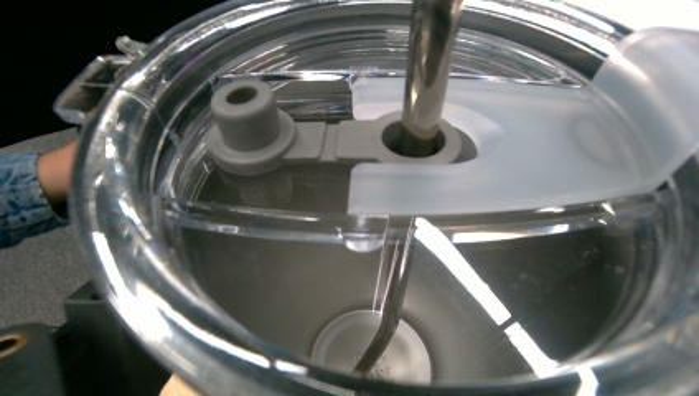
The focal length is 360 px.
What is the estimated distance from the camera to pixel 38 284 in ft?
3.451

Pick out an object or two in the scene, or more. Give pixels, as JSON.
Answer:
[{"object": "little grey plug", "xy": [246, 124]}, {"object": "metal straw", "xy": [429, 68]}]

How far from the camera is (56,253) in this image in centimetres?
111.5

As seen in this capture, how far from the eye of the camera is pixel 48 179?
1.026ft
